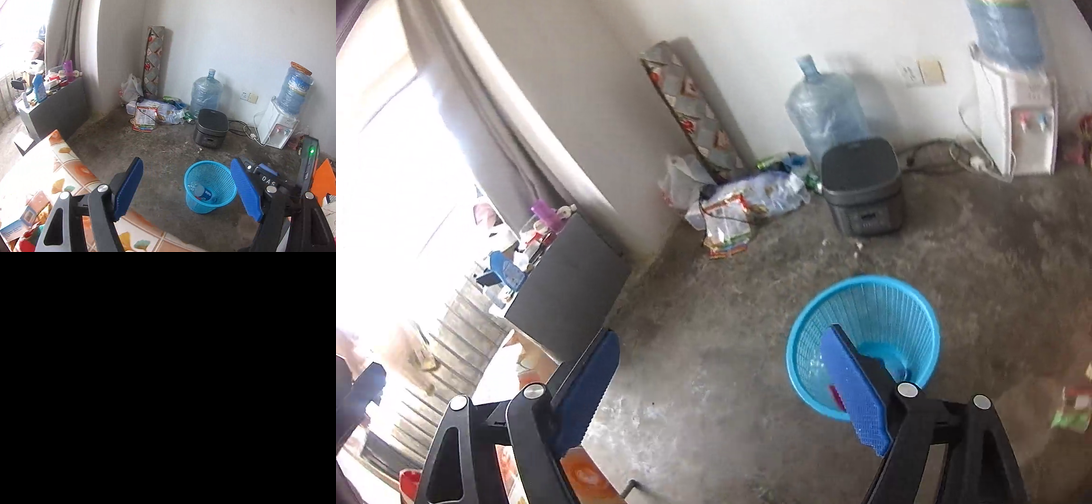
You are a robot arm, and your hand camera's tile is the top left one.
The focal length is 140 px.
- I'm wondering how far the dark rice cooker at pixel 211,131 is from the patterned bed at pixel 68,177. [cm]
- That's roughly 86.5 cm.
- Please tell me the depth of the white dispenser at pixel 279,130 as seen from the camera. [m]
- About 1.118 m from the camera.
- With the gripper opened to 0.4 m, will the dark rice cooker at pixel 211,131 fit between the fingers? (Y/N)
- Y
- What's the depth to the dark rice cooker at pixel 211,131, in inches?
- The depth is 38.3 in.
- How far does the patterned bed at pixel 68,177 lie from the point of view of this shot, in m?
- Its depth is about 0.241 m.
